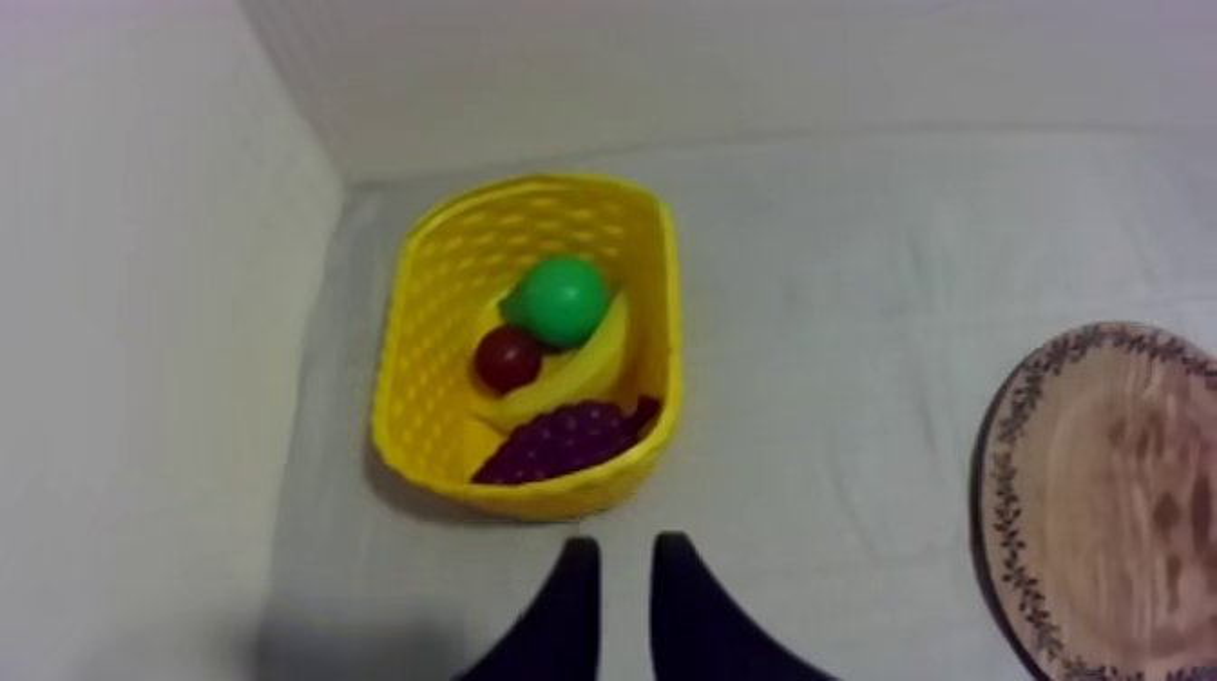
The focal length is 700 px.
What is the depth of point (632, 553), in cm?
46.4
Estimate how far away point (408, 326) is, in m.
0.477
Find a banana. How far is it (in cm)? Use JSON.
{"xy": [594, 359], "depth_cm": 49.5}
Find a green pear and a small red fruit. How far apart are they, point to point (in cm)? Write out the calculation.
Green pear: pixel (558, 299), depth ≈ 50.2 cm
Small red fruit: pixel (506, 357), depth ≈ 50.4 cm
Gap in the image plane ≈ 5.6 cm
Depth gap = 50.4 − 50.2 = 0.2 cm
Total distance = √(gap in the image plane² + depth gap²) = √(5.6² + 0.2²) = 5.6 cm
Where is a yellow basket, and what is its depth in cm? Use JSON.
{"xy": [408, 363], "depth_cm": 46.9}
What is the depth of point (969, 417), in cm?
46.3
